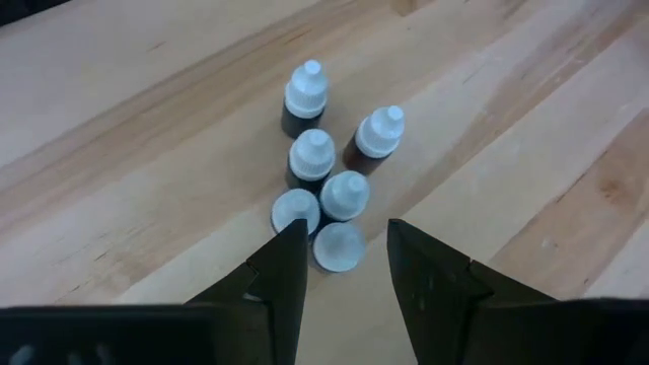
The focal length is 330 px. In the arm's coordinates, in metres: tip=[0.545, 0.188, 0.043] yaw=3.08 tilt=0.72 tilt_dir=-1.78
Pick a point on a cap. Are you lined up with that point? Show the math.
Cap: pixel (307, 86)
Going straight down, the gripper lands at: (350, 241)
Error right in the image ≈ -0.017 m
Error up in the image ≈ 0.057 m
Image right, in the arm's axes = (cos(yaw), sin(yaw)) = (cos(3.08), sin(3.08)) = (-0.998, 0.062)
Image up, in the arm's axes = (-sin(yaw), cos(yaw)) = (-0.062, -0.998)
Move = error right × image right + error up × image up = -0.017 × (-0.998, 0.062) + 0.057 × (-0.062, -0.998) = (0.013, -0.058) m
Goal = tip + move = (0.545, 0.188) + (0.013, -0.058) = (0.558, 0.130) m
Length of the move = √(0.013² + (-0.058)²) = 0.059 m
Lined up (within 0.02 m)? 0.059 ≥ 0.02, so no
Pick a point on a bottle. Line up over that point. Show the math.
Bottle: pixel (372, 145)
Going straight down, the gripper lands at: (350, 241)
Error right in the image ≈ 0.011 m
Error up in the image ≈ 0.041 m
Image right, in the arm's axes = (cos(yaw), sin(yaw)) = (cos(3.08), sin(3.08)) = (-0.998, 0.062)
Image up, in the arm's axes = (-sin(yaw), cos(yaw)) = (-0.062, -0.998)
Move = error right × image right + error up × image up = 0.011 × (-0.998, 0.062) + 0.041 × (-0.062, -0.998) = (-0.014, -0.040) m
Goal = tip + move = (0.545, 0.188) + (-0.014, -0.040) = (0.531, 0.148) m
Length of the move = √((-0.014)² + (-0.040)²) = 0.042 m
Lined up before the move (within 0.02 m)? 0.042 ≥ 0.02, so no
